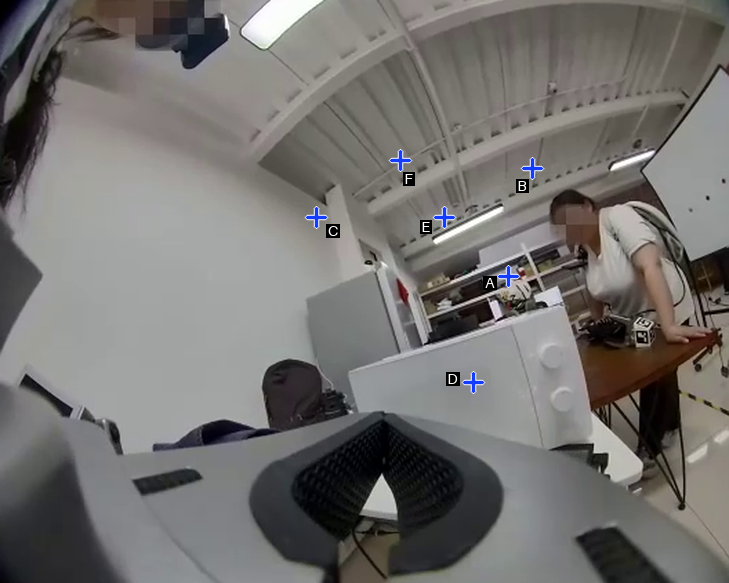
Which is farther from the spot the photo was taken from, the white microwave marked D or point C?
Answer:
point C
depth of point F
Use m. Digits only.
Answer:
2.10
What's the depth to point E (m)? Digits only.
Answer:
3.37
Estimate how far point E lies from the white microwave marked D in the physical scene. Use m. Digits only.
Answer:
3.59
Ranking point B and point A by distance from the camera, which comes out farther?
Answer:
point A
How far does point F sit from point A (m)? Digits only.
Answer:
2.85
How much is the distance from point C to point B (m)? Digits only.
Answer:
3.27
